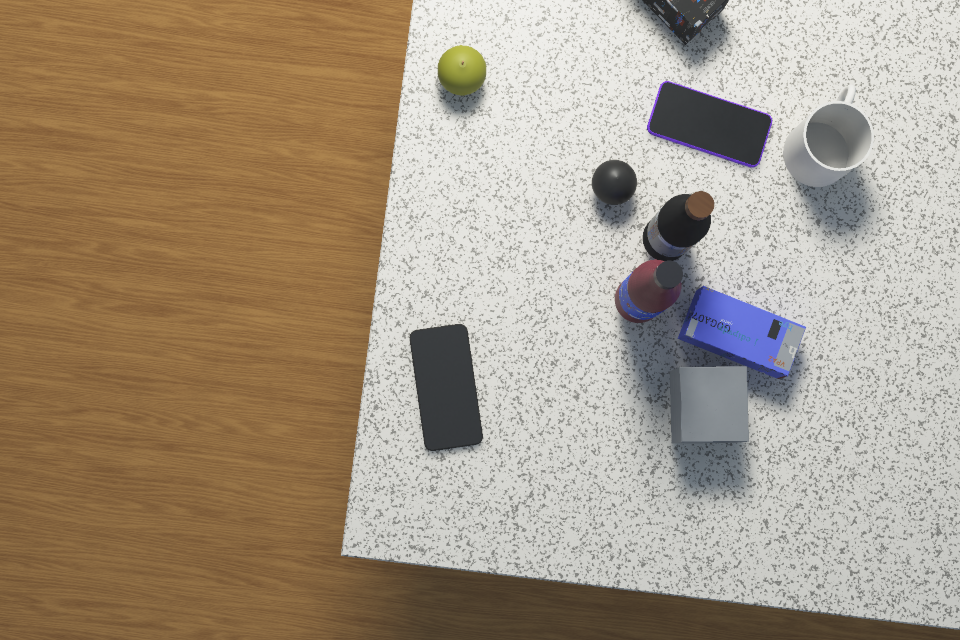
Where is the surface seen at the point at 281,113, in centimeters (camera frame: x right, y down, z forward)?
(-34.6, -35.9, 252.0)

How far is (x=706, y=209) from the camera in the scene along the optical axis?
160.4 centimetres

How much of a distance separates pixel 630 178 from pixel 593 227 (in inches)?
3.30

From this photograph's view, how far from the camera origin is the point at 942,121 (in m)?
1.865

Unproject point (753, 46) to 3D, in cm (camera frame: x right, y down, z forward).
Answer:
(35.2, -35.2, 186.5)

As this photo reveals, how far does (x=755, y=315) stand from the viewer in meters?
1.776

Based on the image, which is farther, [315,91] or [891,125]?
[315,91]

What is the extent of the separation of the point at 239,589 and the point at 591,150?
104.4cm

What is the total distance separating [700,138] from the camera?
1841 mm

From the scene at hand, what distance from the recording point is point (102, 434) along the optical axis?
2.448m

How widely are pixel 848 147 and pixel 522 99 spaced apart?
0.421 metres

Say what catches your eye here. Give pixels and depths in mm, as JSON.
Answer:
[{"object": "box", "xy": [709, 405], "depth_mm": 1741}, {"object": "phone", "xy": [709, 124], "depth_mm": 1843}]

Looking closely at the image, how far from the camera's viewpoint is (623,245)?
183.0 centimetres

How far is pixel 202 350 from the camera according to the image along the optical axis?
8.105 ft

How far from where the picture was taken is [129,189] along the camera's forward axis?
2.495m

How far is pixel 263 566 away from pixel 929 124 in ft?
4.228

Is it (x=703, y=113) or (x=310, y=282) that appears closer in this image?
(x=703, y=113)

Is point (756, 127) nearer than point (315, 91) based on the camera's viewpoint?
Yes
